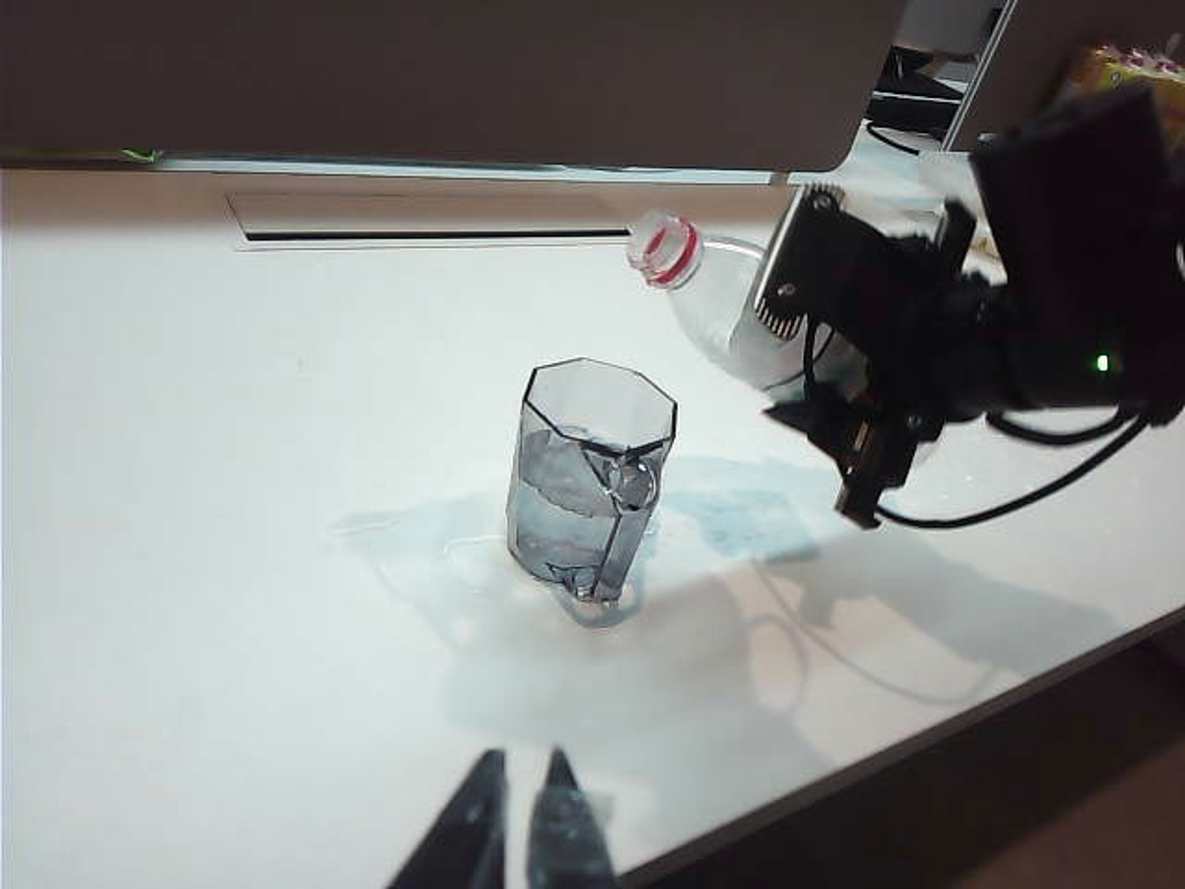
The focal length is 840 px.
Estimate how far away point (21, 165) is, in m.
0.707
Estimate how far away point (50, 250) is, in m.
0.614
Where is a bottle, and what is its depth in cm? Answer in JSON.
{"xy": [713, 306], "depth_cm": 41.5}
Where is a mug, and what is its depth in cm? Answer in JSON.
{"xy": [589, 473], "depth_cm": 40.1}
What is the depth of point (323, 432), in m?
0.520
